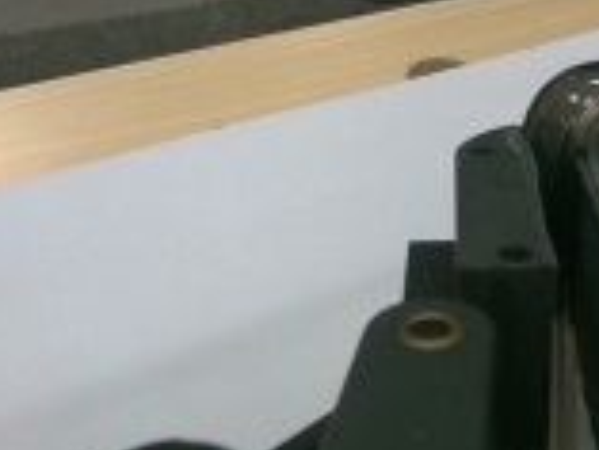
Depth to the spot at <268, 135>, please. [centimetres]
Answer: 42.1 centimetres
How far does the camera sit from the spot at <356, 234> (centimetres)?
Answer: 37.4 centimetres
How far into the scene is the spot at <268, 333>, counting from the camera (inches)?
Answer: 13.2 inches
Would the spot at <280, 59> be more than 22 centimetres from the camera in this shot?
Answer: yes
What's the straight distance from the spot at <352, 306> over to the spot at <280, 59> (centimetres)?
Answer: 21.1 centimetres
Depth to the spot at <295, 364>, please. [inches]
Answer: 12.8 inches
